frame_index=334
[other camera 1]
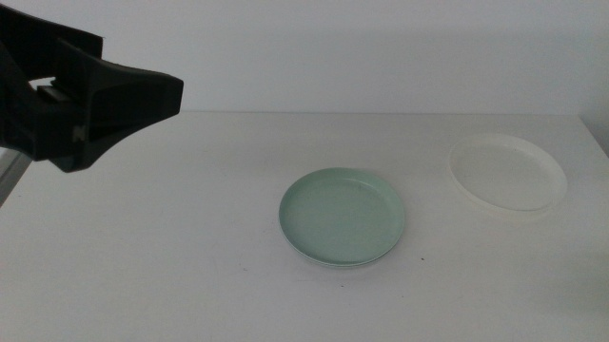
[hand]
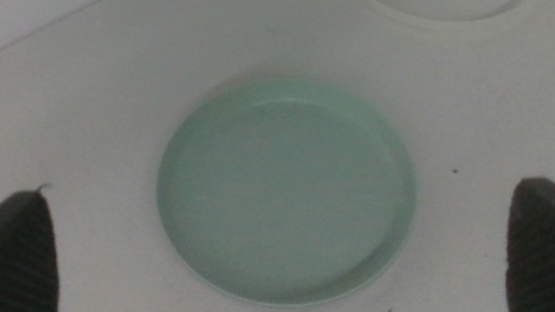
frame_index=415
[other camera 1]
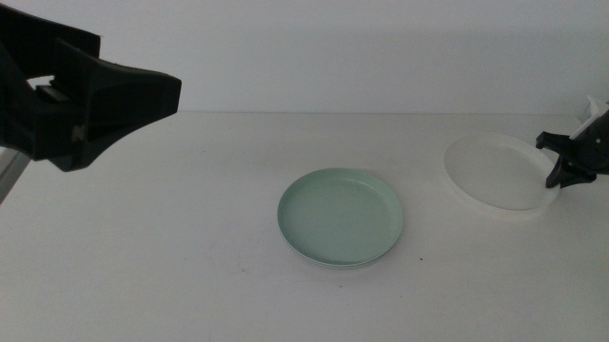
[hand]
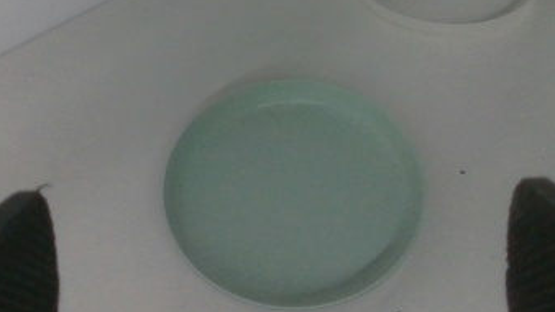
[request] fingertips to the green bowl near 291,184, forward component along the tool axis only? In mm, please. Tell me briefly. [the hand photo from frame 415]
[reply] 377 mm along the approach axis.
